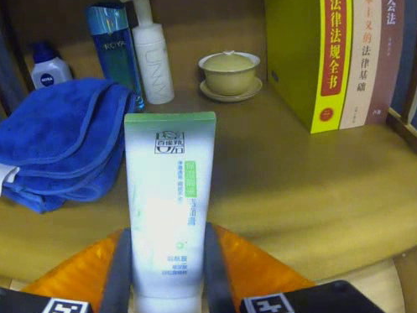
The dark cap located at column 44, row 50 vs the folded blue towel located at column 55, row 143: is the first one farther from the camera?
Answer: Yes
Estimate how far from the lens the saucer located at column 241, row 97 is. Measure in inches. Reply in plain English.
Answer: The estimated depth of the saucer located at column 241, row 97 from the camera is 14.1 in.
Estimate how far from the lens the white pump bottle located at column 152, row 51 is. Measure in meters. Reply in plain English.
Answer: The camera is separated from the white pump bottle located at column 152, row 51 by 0.335 m.
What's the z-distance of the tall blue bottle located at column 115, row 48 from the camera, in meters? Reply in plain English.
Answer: From the viewpoint of this photo, the tall blue bottle located at column 115, row 48 is 0.309 m away.
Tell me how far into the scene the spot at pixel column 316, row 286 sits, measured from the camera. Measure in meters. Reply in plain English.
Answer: From the viewpoint of this photo, the spot at pixel column 316, row 286 is 0.077 m away.
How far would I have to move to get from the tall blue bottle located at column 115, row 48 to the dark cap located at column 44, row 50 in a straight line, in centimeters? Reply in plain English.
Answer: Between the tall blue bottle located at column 115, row 48 and the dark cap located at column 44, row 50, the distance is 12.5 cm.
